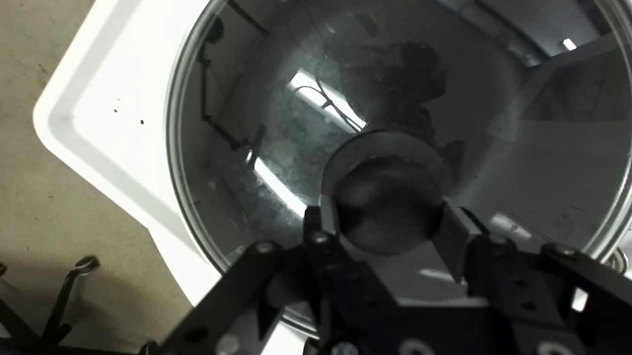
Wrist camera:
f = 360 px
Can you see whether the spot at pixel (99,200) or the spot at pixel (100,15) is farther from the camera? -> spot at pixel (99,200)
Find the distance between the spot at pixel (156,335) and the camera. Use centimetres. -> 156
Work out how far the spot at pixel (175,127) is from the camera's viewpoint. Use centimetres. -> 21
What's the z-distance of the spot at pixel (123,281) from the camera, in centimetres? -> 146
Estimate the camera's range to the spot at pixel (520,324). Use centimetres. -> 8
